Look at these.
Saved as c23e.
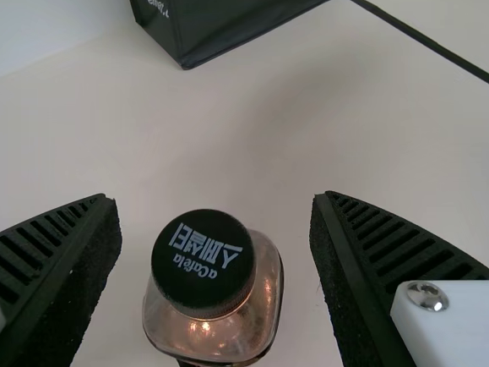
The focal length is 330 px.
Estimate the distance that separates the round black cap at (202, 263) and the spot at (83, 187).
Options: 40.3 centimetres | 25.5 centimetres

25.5 centimetres

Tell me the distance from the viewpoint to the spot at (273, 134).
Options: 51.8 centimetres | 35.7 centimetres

35.7 centimetres

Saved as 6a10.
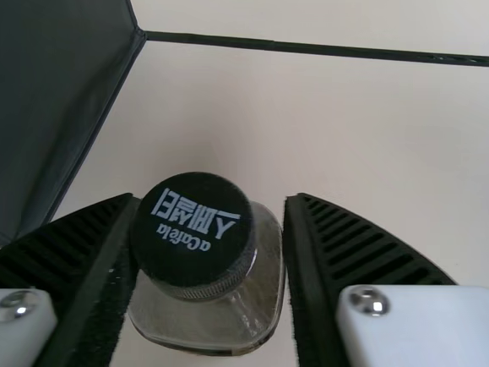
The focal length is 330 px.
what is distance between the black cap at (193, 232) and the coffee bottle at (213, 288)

1.7 centimetres

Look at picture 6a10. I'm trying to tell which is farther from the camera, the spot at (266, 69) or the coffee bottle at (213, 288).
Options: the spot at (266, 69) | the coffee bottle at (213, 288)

the spot at (266, 69)

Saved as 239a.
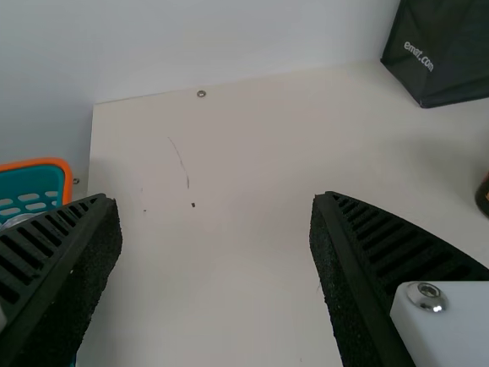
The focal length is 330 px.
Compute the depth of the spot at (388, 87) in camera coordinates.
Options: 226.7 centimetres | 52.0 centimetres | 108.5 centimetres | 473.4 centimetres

52.0 centimetres

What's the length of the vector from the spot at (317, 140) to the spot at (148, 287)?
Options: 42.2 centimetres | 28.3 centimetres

28.3 centimetres

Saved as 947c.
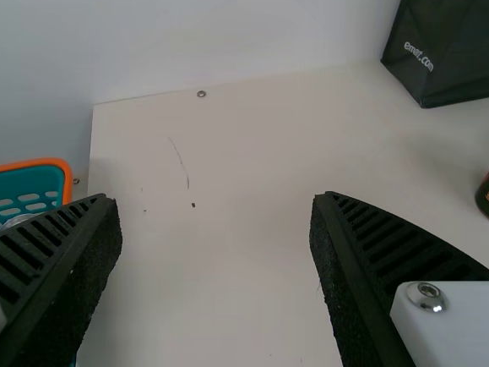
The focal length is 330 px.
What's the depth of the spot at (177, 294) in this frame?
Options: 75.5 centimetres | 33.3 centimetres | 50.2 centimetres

33.3 centimetres

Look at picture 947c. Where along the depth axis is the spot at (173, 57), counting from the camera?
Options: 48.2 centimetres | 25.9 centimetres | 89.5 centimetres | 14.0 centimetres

48.2 centimetres

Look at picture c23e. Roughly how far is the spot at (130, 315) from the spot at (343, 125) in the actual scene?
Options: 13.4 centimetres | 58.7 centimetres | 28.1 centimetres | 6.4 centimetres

28.1 centimetres

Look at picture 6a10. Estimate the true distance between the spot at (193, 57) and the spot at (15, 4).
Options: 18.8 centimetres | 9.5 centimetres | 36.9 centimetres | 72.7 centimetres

18.8 centimetres

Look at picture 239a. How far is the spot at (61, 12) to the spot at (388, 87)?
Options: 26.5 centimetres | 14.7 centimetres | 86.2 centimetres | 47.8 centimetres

47.8 centimetres

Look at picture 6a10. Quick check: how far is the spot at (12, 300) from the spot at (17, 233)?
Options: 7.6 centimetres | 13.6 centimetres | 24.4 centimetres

24.4 centimetres

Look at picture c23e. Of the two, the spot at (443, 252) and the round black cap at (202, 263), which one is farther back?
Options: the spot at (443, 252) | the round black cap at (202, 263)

the round black cap at (202, 263)

